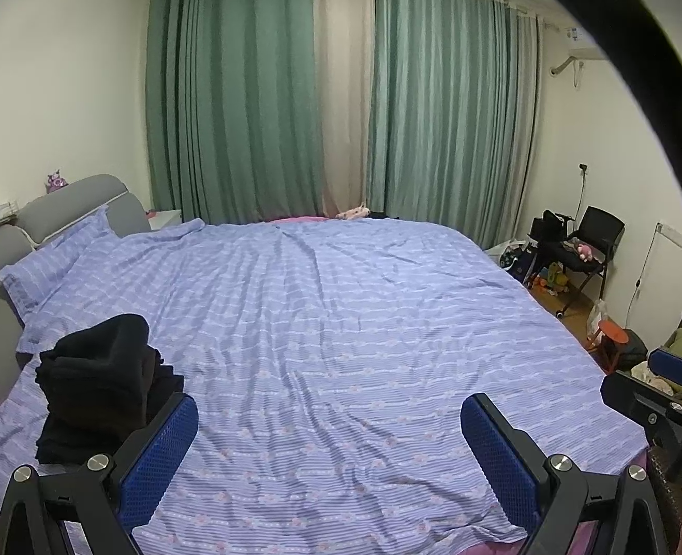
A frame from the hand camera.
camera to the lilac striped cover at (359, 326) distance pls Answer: about 88.0 centimetres
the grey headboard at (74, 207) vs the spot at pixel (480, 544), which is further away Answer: the grey headboard at (74, 207)
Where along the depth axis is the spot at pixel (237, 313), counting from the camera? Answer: about 89.7 centimetres
